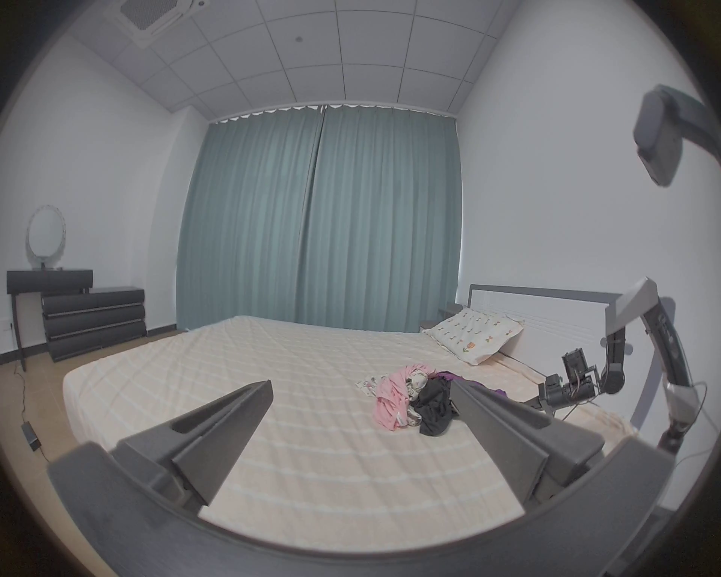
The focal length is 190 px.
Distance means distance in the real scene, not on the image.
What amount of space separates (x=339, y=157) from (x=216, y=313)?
88.14 inches

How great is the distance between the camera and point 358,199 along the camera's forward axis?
1878 millimetres

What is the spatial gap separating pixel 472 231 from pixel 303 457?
6.494ft

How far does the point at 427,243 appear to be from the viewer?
6.227ft

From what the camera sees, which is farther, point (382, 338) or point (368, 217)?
point (368, 217)

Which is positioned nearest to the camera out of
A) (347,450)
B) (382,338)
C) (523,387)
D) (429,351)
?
(347,450)

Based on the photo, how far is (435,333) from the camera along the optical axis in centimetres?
142.8

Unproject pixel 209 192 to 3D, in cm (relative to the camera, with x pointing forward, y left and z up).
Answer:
(188.6, 184.7, 117.2)

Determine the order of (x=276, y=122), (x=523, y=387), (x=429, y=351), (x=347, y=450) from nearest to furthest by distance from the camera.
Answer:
(x=347, y=450) → (x=523, y=387) → (x=429, y=351) → (x=276, y=122)

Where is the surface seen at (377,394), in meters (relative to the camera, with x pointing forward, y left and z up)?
(0.597, -0.060, -0.354)

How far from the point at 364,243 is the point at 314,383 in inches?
57.31

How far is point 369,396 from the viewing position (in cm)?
64.1

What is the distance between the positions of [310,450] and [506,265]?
147.8 cm

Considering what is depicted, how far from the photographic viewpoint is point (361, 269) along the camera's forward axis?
1908 millimetres

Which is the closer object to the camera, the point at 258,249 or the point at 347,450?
the point at 347,450

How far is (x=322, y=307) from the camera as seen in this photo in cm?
193.0

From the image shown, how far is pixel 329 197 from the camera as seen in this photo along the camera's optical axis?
6.167 feet

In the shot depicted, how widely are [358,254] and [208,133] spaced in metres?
2.835

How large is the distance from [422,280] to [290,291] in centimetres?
134.7

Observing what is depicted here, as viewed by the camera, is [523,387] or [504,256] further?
[504,256]

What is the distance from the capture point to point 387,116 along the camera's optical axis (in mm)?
1817

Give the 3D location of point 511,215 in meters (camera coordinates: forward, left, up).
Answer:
(1.085, -1.050, 0.504)

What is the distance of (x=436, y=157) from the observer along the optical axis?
1.836m
